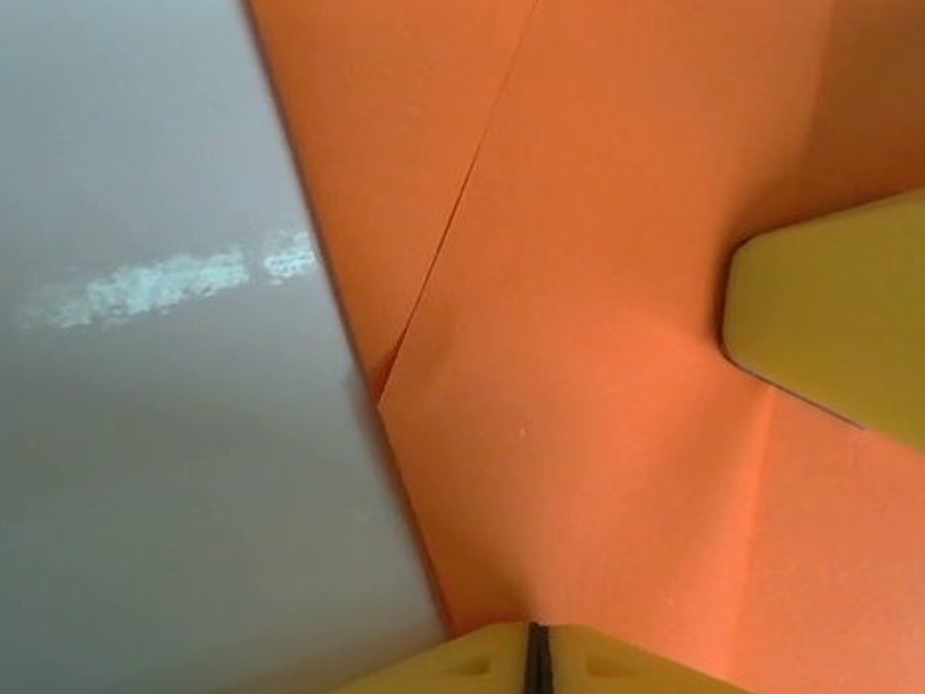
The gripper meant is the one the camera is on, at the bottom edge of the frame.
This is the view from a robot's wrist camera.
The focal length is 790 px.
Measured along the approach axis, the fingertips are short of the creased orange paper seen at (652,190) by 0.036m.
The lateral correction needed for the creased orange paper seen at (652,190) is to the right.
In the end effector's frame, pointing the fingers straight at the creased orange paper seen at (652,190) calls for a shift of 0.015m right and 0.047m up.
